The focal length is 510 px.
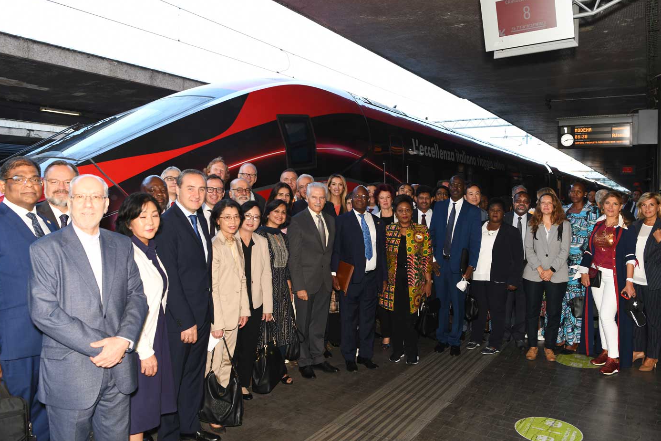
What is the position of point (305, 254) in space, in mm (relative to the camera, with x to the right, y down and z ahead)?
(-251, 341, 5051)

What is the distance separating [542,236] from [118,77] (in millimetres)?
8427

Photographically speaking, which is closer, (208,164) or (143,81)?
(208,164)

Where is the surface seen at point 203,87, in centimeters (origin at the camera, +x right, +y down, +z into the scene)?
(-169, -178, 672)

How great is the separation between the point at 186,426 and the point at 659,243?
492cm

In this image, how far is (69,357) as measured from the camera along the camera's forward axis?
2.49 m

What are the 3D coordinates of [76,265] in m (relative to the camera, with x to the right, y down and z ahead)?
(-1.26, 0.22, 2.51)

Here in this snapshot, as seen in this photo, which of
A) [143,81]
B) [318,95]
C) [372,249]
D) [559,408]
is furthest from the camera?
[143,81]

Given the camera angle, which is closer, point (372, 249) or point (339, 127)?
point (372, 249)

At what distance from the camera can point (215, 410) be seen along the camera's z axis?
3786mm

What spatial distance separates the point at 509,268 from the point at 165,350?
13.1 ft

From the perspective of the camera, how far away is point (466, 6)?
719 cm

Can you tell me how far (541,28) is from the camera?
5.50 metres

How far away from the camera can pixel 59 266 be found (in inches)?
97.4

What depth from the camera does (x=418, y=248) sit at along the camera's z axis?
5.51 meters

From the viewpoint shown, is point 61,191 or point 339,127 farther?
point 339,127

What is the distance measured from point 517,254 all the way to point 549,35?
241 centimetres

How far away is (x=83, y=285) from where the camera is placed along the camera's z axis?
2516 mm

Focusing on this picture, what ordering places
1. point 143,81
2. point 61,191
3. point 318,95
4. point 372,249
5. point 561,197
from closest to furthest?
point 61,191, point 372,249, point 318,95, point 143,81, point 561,197

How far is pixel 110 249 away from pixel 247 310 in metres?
1.72

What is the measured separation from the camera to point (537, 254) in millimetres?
5702

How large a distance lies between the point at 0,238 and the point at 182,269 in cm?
112

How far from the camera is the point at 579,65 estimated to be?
1035 centimetres
